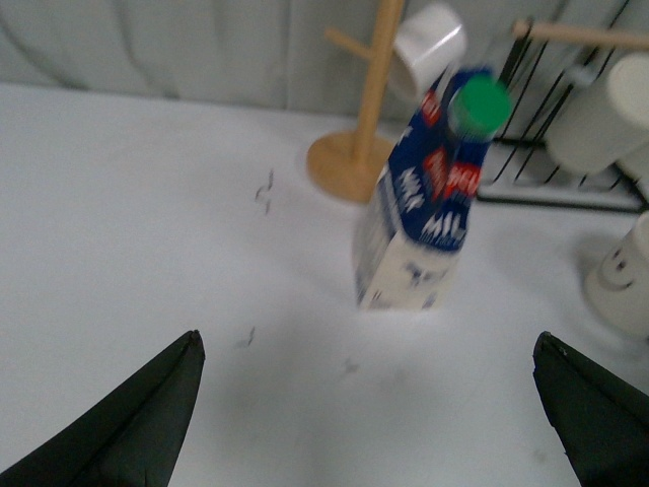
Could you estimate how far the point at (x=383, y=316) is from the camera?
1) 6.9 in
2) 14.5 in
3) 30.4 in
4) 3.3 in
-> 2
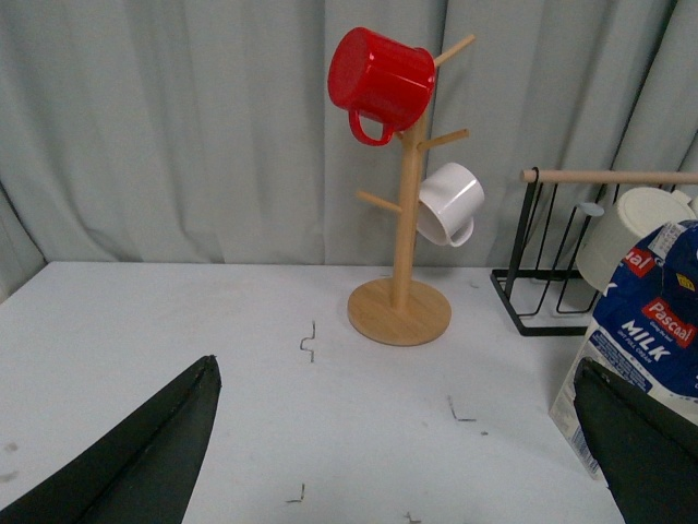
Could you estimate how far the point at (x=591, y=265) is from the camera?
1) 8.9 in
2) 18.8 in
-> 2
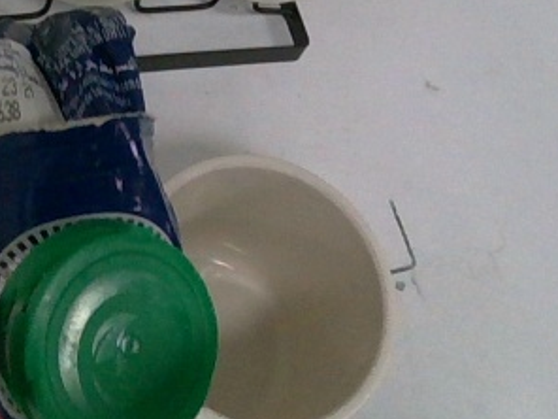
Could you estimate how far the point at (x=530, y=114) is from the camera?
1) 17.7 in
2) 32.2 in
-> 1
